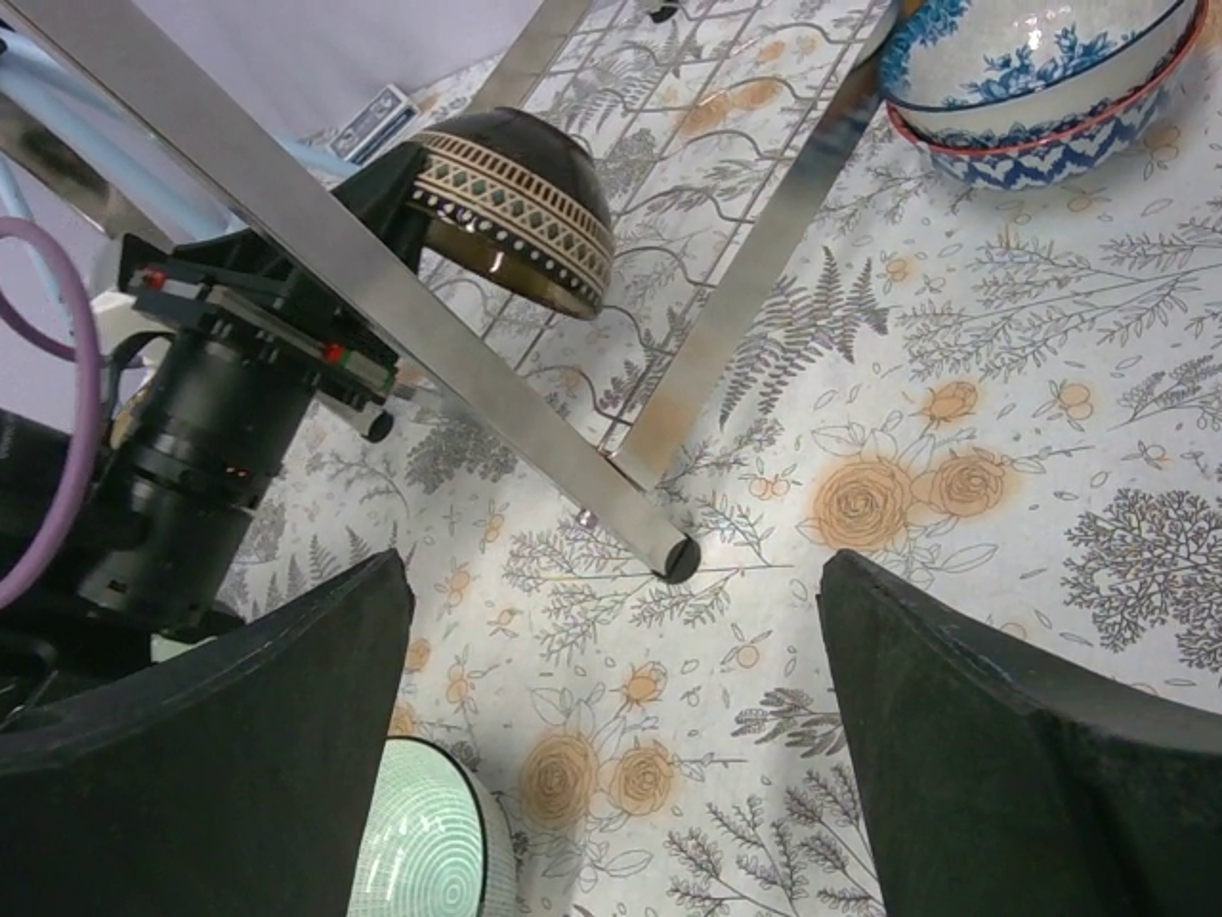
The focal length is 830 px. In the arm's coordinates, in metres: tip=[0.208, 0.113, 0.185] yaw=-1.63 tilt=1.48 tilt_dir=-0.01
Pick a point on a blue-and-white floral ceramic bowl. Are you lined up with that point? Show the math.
Blue-and-white floral ceramic bowl: at (999, 67)
Going straight down, the gripper lands at: (898, 779)
Offset right in the image ≈ 0.110 m
Offset up in the image ≈ 0.289 m
Image right, in the arm's axes = (cos(yaw), sin(yaw)) = (cos(-1.63), sin(-1.63)) = (-0.059, -0.998)
Image up, in the arm's axes = (-sin(yaw), cos(yaw)) = (0.998, -0.059)
Move = offset right · image right + offset up · image up = 0.110 · (-0.059, -0.998) + 0.289 · (0.998, -0.059) = (0.282, -0.127) m
Goal = tip + move = (0.208, 0.113) + (0.282, -0.127) = (0.490, -0.014) m
Length of the move = √(0.282² + (-0.127)²) = 0.309 m
Lined up (within 0.02 m)? 0.309 ≥ 0.02, so no
